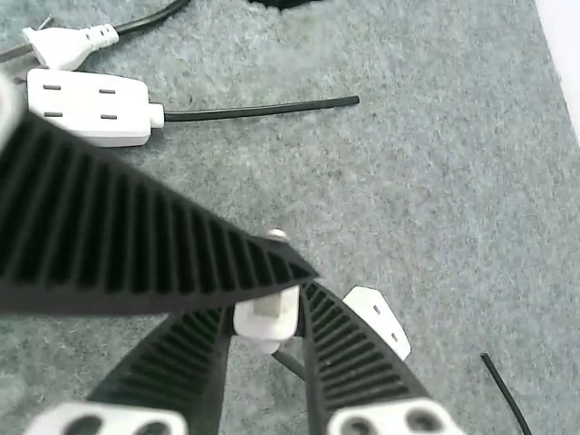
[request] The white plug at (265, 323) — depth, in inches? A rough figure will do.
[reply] 4
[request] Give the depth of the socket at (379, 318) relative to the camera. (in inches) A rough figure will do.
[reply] 9
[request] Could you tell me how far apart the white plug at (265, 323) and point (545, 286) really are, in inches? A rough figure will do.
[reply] 12
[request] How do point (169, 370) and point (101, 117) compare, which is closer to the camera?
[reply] point (169, 370)
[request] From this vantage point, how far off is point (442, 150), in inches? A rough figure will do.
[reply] 12
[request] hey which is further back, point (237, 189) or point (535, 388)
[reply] point (535, 388)
